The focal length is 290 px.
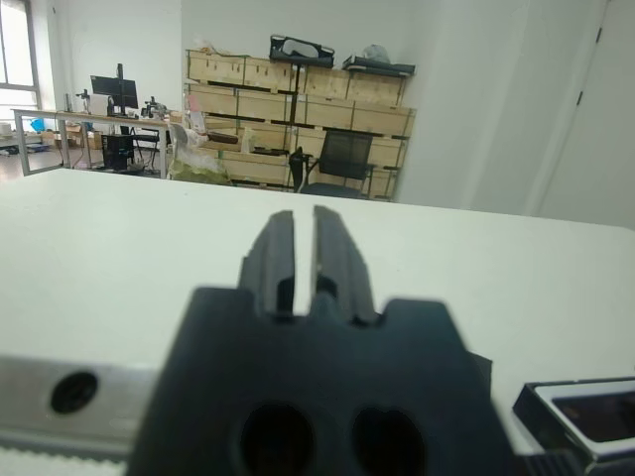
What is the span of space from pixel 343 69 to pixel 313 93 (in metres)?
0.29

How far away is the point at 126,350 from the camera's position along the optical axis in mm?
184

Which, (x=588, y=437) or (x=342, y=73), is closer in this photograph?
(x=588, y=437)

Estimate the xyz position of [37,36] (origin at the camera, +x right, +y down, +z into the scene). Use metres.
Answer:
(-2.990, -2.316, 3.191)

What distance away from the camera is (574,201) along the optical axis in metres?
1.94

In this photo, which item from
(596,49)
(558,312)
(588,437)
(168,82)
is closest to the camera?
(588,437)

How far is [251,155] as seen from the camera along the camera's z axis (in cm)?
240.0

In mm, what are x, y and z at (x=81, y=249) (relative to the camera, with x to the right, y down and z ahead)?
(-229, 11, 307)

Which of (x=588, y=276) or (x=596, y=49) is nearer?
(x=588, y=276)

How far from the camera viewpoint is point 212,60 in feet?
7.53

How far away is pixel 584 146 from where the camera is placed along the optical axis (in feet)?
6.25

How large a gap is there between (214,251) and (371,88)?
240.7 centimetres

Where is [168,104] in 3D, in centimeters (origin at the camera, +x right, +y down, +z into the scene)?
(-143.6, -147.1, 318.6)

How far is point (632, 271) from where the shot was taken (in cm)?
43.4

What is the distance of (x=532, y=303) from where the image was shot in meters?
0.30

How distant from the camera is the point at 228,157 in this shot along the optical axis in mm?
2405

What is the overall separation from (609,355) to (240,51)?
9.280 ft

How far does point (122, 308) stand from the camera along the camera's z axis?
8.77 inches

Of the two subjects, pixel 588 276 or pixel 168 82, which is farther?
pixel 168 82

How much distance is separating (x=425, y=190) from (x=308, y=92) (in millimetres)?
1226

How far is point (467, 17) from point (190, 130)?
83.43 inches

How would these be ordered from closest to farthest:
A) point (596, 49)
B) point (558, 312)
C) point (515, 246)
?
1. point (558, 312)
2. point (515, 246)
3. point (596, 49)

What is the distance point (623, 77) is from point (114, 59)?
431.6 cm
